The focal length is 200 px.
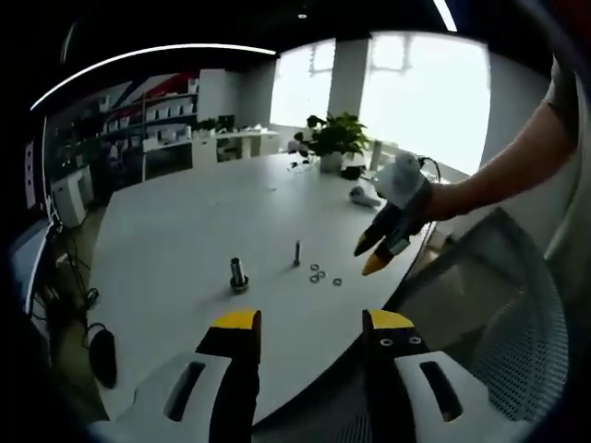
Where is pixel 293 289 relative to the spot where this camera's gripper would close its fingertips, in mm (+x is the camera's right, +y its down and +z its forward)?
(-26, 70, 231)

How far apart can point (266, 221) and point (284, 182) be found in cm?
36.6

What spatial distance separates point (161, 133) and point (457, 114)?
583.8 centimetres

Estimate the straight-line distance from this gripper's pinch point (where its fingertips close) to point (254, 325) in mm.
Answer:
43

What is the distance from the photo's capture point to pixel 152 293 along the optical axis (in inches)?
11.01

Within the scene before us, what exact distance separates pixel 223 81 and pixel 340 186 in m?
5.28

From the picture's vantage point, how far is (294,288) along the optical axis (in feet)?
1.17

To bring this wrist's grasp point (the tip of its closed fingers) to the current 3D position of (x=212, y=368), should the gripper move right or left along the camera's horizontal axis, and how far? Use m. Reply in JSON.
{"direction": "left", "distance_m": 0.032}

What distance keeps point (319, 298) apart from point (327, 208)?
38.8cm

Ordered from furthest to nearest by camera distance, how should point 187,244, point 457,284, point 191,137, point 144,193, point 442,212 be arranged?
point 191,137
point 457,284
point 144,193
point 187,244
point 442,212

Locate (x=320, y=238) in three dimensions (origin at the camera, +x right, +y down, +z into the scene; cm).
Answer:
(3.2, 3.4, 50.8)

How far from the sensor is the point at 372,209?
0.71 meters

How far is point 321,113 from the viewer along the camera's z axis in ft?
10.04

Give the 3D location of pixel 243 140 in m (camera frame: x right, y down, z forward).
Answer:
(-1.239, -1.611, 3.323)

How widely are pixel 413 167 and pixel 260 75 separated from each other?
5146 mm

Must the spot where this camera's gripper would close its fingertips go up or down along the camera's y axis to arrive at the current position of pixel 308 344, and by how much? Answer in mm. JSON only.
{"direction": "down", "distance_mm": 132}

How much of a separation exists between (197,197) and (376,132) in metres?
2.57

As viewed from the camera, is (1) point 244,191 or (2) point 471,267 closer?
(1) point 244,191

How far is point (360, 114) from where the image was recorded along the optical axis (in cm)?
245.0

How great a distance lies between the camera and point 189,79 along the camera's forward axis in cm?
323.3

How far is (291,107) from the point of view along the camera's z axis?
3439 mm

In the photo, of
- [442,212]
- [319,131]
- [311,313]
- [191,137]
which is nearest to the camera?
[442,212]

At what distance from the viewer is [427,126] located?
6.320 ft

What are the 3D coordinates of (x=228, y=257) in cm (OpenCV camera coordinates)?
(-17.9, 7.0, 40.8)

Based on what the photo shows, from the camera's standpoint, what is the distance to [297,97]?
3.25 m

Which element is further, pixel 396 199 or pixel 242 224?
pixel 242 224

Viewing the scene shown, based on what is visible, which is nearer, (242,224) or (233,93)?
(242,224)
